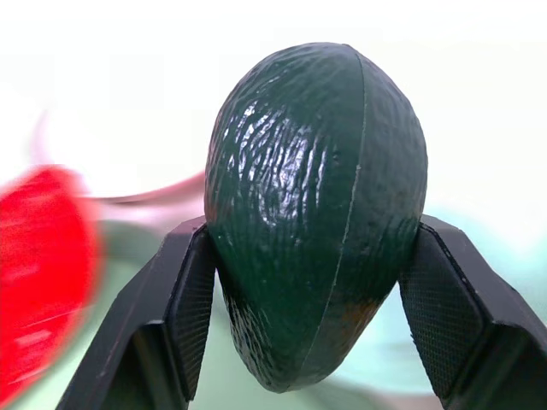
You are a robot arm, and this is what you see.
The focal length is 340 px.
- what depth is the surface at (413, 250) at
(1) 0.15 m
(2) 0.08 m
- (2)
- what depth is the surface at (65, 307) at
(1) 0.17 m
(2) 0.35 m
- (1)
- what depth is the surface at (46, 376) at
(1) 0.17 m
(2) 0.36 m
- (1)
